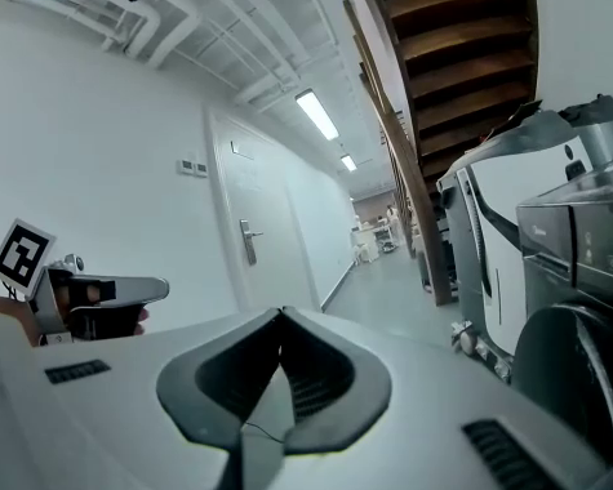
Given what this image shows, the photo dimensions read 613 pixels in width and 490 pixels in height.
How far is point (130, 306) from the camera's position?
15.8 cm

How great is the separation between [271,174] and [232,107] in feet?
2.57

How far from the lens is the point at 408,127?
1.30 meters

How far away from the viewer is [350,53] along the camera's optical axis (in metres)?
1.32

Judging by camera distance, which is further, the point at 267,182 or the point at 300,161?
the point at 300,161

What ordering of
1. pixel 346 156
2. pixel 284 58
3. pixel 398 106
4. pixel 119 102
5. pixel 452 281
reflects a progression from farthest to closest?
pixel 346 156, pixel 452 281, pixel 398 106, pixel 284 58, pixel 119 102

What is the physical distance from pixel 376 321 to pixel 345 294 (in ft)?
3.04

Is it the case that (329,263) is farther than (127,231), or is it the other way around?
(329,263)

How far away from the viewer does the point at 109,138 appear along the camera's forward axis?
0.57m

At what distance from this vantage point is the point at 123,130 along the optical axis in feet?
2.07

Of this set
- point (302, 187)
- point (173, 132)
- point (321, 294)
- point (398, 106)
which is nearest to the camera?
point (173, 132)

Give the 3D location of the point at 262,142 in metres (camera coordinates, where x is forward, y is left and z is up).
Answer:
(1.865, 0.460, 1.099)

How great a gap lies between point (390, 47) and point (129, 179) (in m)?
1.64

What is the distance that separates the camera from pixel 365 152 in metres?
3.97

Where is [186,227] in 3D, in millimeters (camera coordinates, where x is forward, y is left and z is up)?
(952, 661, 82)

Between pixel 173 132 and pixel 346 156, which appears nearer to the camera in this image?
pixel 173 132

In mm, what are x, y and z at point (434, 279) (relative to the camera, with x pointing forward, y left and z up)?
(1577, -1109, -319)

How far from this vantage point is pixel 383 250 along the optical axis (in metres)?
4.03

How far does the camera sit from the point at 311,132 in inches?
113.17

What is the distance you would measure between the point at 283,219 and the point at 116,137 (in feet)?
4.93

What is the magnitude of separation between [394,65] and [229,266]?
168.9 centimetres

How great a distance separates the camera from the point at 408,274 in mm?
2638

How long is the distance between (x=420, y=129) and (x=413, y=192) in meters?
0.53
